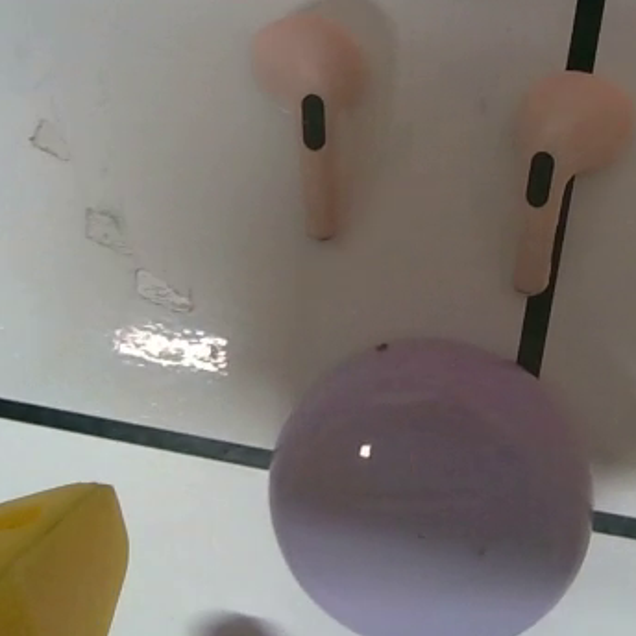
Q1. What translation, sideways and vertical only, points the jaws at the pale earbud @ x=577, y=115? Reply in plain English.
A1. 21 millimeters to the right and 43 millimeters up, roughly.

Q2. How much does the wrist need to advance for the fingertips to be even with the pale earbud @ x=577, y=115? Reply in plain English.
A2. That'd be 32 millimeters.

